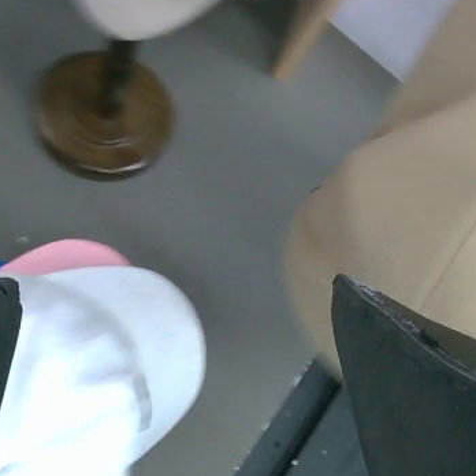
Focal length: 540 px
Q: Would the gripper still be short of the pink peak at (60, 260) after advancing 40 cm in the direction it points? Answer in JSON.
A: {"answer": false}
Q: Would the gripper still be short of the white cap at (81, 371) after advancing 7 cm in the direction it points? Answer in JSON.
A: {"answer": false}
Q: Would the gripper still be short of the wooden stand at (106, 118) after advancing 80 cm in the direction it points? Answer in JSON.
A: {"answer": false}
